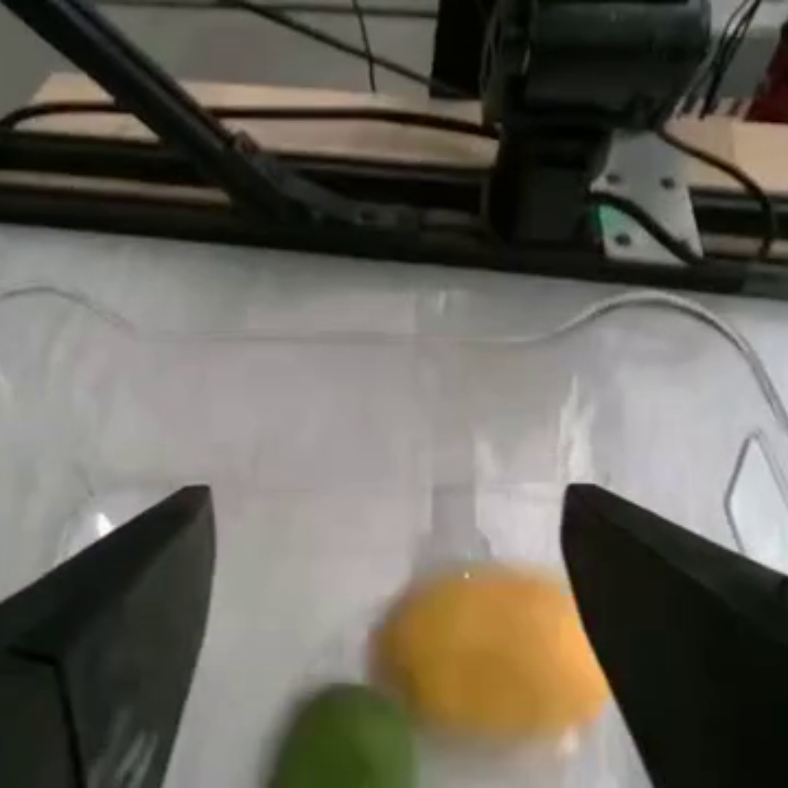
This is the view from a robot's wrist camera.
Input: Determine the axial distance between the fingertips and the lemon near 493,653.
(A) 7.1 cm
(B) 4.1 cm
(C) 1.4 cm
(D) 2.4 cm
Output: (A) 7.1 cm
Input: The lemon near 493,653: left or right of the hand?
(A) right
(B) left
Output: (A) right
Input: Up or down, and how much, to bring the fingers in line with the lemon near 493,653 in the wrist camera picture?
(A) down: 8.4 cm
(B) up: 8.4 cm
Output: (A) down: 8.4 cm
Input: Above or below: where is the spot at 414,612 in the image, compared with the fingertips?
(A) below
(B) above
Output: (A) below
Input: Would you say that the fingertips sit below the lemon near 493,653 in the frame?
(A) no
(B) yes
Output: (A) no
